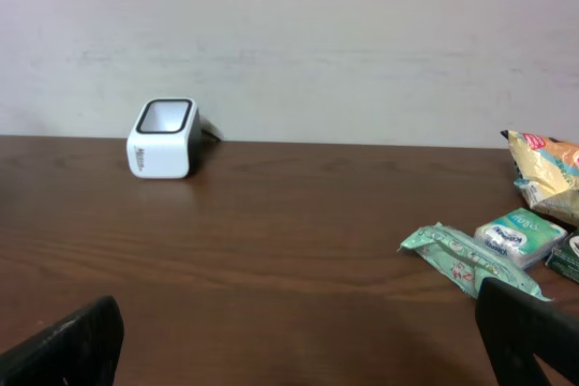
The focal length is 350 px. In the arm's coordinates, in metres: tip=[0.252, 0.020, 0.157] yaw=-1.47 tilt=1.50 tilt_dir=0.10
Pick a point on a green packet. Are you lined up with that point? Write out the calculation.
Green packet: at (462, 258)
Spot straight below the gripper: below the image
Error right in the image: about 0.148 m
Error up in the image: about 0.171 m
Image right, in the arm's axes = (cos(yaw), sin(yaw)) = (cos(-1.47), sin(-1.47)) = (0.101, -0.995)
Image up, in the arm's axes = (-sin(yaw), cos(yaw)) = (0.995, 0.101)
Move = error right * image right + error up * image up = 0.148 * (0.101, -0.995) + 0.171 * (0.995, 0.101) = (0.185, -0.130) m
Target = tip + move = (0.252, 0.020) + (0.185, -0.130) = (0.437, -0.110) m
Length of the move = sqrt(0.185^2 + (-0.130)^2) = 0.226 m
Lined up (within 0.02 m)? 0.226 >= 0.02, so no
